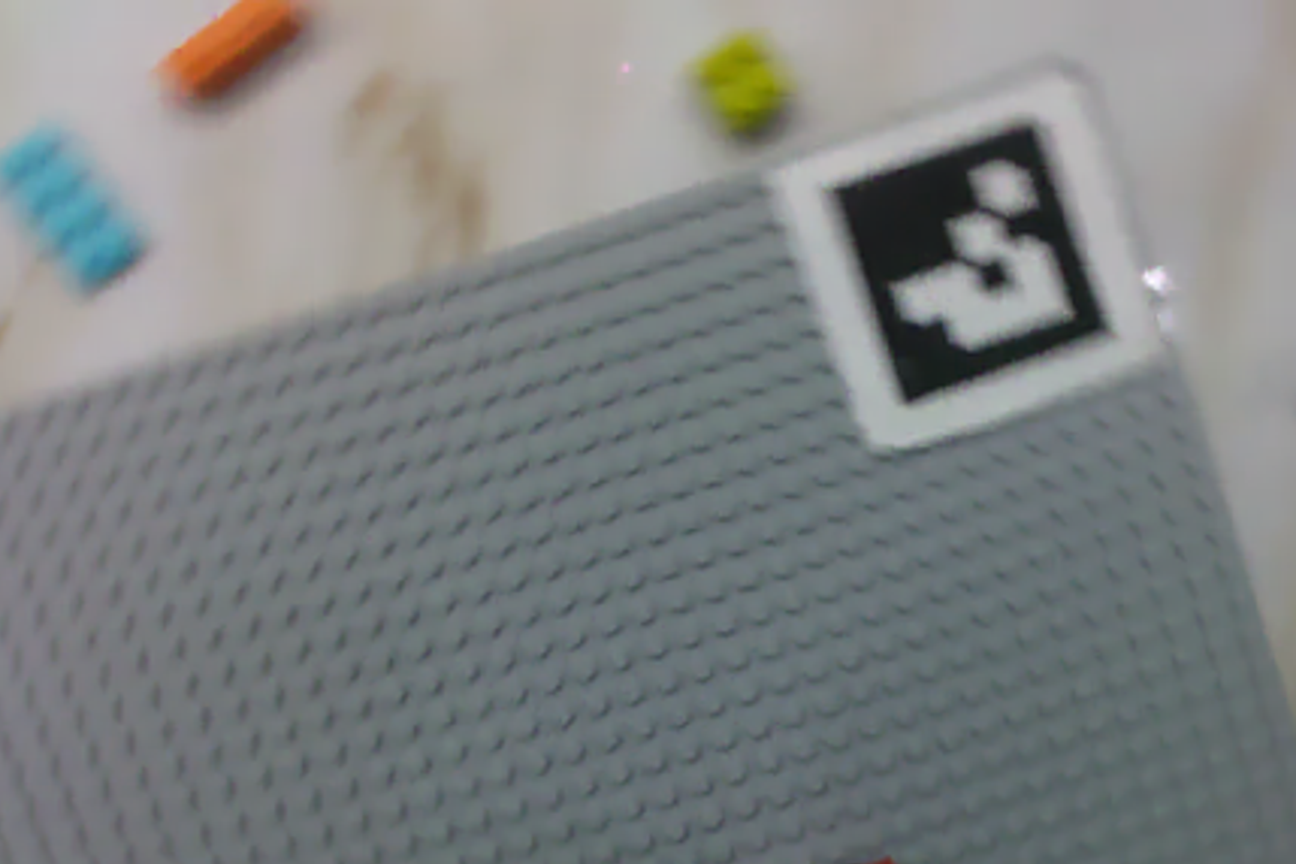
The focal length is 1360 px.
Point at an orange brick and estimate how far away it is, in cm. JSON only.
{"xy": [231, 46], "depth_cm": 27.9}
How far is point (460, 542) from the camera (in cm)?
29.0
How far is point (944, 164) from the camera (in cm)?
29.7
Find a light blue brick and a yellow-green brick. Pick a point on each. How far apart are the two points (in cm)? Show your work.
Light blue brick: at (64, 206), depth ≈ 28.2 cm
Yellow-green brick: at (747, 86), depth ≈ 28.7 cm
Offset in the image plane ≈ 14.3 cm
Depth offset = 28.7 - 28.2 = 0.5 cm
Distance = √(offset in the image plane² + depth offset²) = √(14.3² + 0.5²) = 14.3 cm
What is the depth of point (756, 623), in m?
0.297
